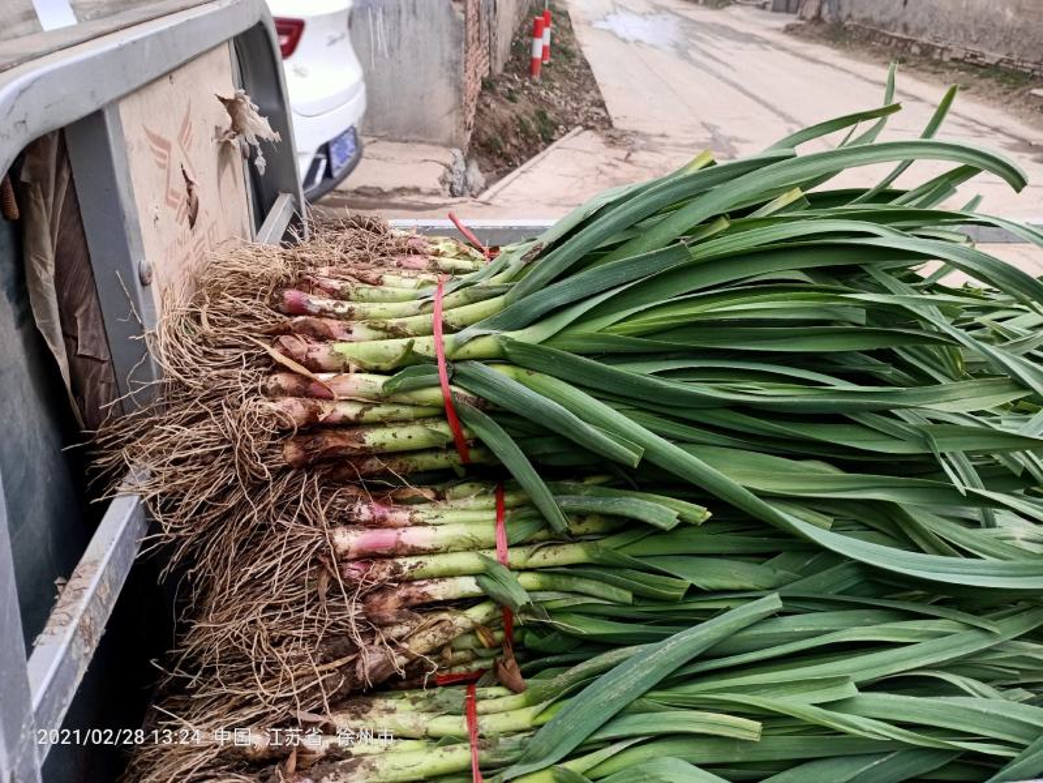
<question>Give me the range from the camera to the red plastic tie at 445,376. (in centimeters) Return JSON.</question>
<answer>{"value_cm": 116.2}</answer>
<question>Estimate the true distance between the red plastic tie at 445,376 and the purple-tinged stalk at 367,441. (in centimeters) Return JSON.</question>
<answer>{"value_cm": 9.3}</answer>
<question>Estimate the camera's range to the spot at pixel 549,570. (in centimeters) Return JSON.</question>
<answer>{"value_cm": 114.9}</answer>
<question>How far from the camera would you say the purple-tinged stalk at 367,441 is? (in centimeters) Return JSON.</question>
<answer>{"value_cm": 116.4}</answer>
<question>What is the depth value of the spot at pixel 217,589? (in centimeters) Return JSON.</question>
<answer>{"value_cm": 114.2}</answer>
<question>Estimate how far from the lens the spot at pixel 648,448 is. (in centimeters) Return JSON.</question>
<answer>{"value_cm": 112.2}</answer>
